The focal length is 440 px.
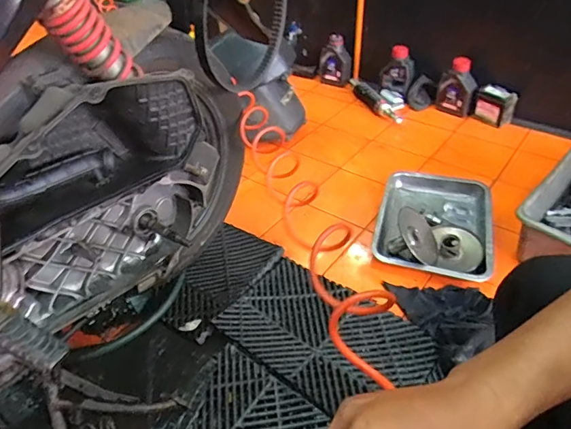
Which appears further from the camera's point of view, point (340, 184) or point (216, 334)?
point (340, 184)

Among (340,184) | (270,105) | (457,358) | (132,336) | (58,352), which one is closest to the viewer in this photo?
(58,352)

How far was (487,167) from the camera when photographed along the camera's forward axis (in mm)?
1400

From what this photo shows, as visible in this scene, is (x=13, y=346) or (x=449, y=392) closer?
(x=449, y=392)

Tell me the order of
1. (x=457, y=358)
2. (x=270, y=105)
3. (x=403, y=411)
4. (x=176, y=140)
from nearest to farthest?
(x=403, y=411) < (x=176, y=140) < (x=457, y=358) < (x=270, y=105)

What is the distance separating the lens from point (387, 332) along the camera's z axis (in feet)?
2.88

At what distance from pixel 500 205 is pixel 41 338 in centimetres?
118.9

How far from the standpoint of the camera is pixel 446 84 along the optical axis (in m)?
1.51

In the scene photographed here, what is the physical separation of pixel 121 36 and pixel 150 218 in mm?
285

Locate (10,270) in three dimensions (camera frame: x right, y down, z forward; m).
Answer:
(-0.394, 0.080, 0.628)

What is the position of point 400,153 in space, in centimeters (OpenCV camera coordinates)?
(36.5, -19.4, 139.7)

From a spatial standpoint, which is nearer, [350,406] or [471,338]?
[350,406]

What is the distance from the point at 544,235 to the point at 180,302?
2.594 feet

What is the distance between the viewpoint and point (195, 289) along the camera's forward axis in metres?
0.99

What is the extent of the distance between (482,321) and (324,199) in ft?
1.60

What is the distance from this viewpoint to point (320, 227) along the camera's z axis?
1.17 meters

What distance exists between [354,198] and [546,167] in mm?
597

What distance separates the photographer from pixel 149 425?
0.74 meters

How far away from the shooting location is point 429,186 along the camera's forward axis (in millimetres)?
1196

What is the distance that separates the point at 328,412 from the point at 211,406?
0.678ft

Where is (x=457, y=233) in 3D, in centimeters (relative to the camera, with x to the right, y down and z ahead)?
(40.2, 4.4, 102.6)

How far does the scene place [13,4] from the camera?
410 mm

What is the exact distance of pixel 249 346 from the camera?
2.804ft
